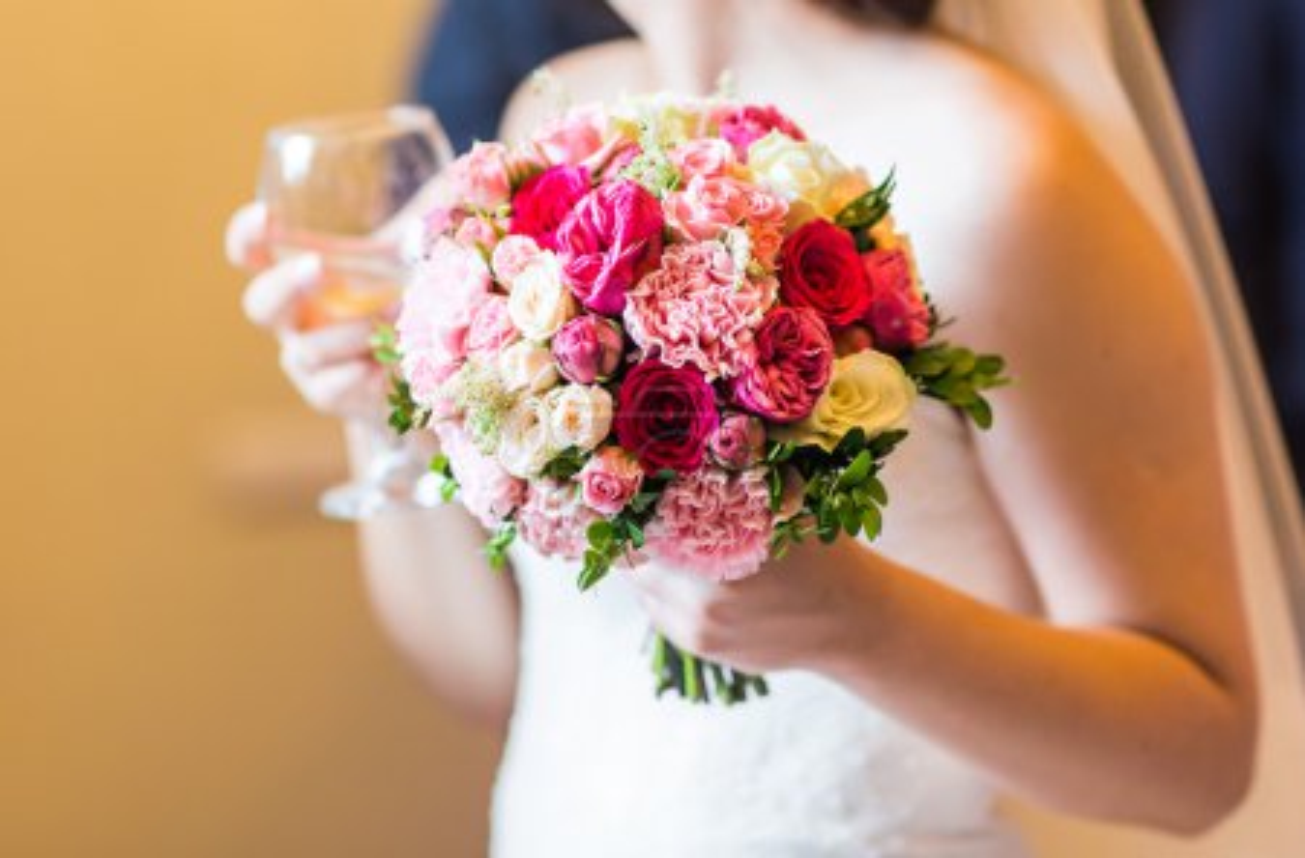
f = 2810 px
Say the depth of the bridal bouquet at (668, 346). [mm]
1170
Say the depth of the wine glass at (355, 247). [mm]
1480
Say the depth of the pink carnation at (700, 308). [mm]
1172
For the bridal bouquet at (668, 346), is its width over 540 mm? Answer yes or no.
No
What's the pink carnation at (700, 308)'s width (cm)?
5.7
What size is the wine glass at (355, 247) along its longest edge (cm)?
21.0
